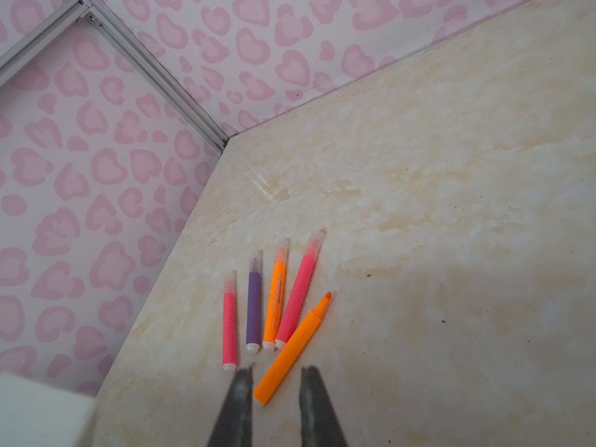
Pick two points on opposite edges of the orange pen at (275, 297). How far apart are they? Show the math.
Physical size ≈ 13.9 cm
Edges: (268, 350), (285, 238)
Size in pixels = √((285 − 268)² + (350 − 238)²) = 113 px
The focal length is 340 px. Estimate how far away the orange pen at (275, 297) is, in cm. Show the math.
Depth = focal length × physical size ÷ size in pixels = 340 × 13.9 ÷ 113 = 41.8 cm
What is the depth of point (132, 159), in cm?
74.0
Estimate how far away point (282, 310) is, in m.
0.391
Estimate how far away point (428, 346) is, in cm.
27.1
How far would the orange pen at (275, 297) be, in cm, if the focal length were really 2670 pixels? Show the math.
Depth = focal length × physical size ÷ size in pixels = 2670 × 13.9 ÷ 113 = 328.4 cm
